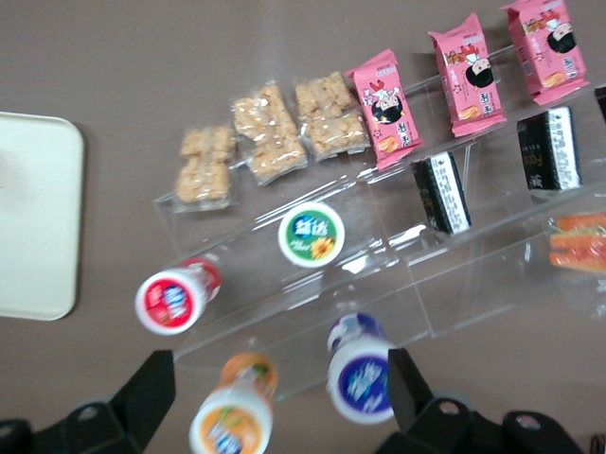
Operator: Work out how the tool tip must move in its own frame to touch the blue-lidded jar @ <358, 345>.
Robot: 4.6 cm right, 4.4 cm down, 9.9 cm forward.
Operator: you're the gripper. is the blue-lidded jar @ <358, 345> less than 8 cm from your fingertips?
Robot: No.
